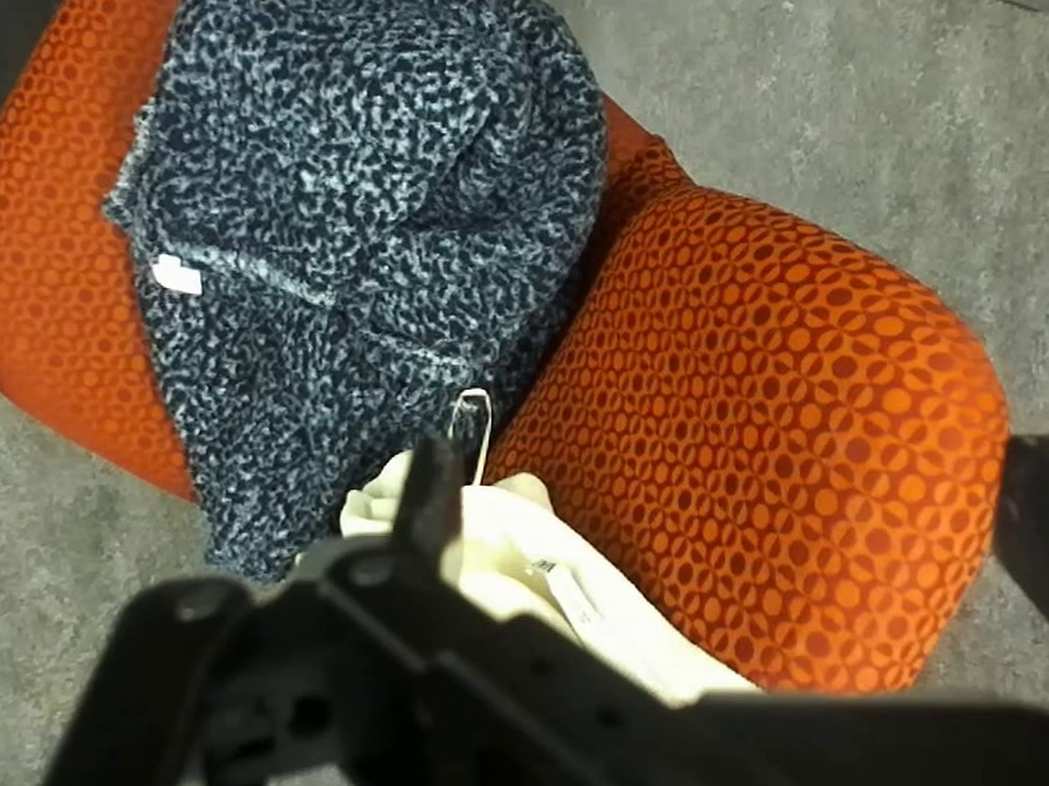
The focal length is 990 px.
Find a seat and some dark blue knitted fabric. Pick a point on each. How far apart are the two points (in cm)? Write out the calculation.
Seat: at (761, 428), depth ≈ 52.6 cm
Dark blue knitted fabric: at (363, 168), depth ≈ 68.3 cm
Gap across the image ≈ 29.0 cm
Depth gap = 68.3 − 52.6 = 15.7 cm
Straight-line distance = √(gap across the image² + depth gap²) = √(29.0² + 15.7²) = 33.0 cm
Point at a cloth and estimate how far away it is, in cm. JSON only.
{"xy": [532, 574], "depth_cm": 60.0}
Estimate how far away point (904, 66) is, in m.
1.377
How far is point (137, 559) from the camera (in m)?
1.487
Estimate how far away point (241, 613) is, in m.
0.108
